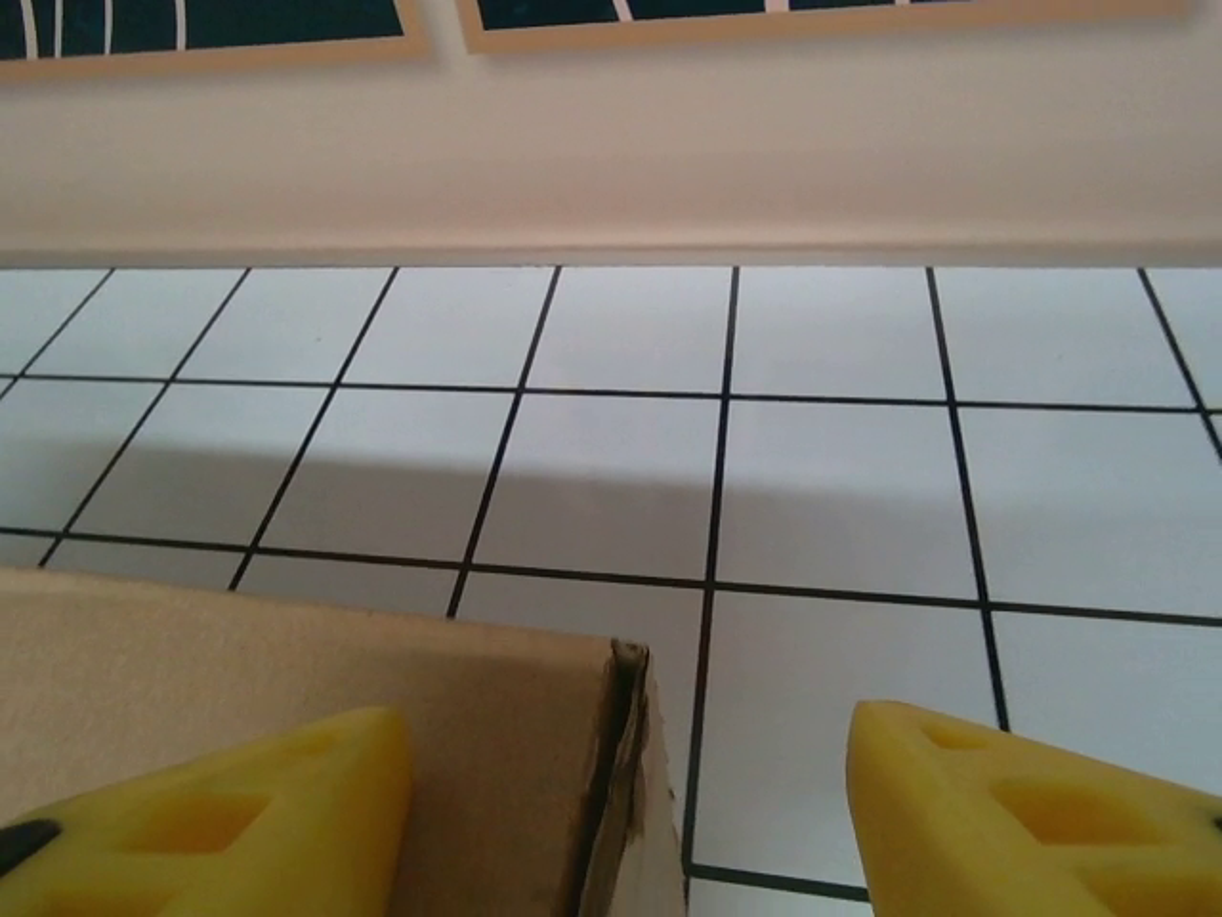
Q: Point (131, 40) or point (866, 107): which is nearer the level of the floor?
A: It's point (866, 107).
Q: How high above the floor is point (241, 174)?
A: Its height is 1.6 inches.
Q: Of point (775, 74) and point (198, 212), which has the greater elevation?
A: Point (775, 74) is higher.
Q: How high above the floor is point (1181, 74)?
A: Its height is 2.9 inches.
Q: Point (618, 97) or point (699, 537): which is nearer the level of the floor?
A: It's point (699, 537).
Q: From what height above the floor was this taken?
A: The camera is at 10.2 inches.
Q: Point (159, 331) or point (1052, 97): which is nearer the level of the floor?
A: Point (159, 331) is lower.
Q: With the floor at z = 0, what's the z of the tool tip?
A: I'd estimate 6.5 inches.
